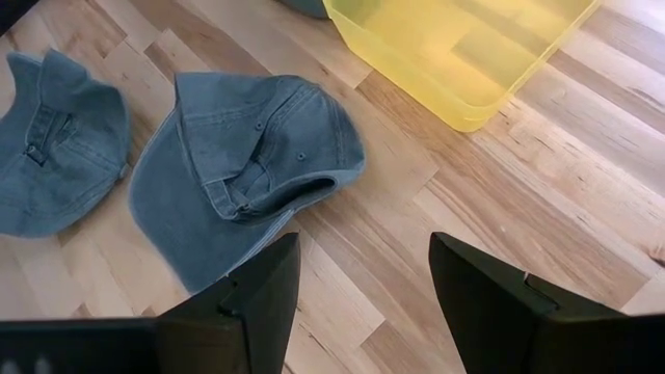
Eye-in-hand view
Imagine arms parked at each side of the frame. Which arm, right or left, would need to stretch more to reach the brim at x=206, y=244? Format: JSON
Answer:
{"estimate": "right"}
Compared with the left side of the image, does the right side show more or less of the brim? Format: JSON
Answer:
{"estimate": "less"}
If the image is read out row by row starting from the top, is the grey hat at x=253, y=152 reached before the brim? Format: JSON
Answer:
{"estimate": "yes"}
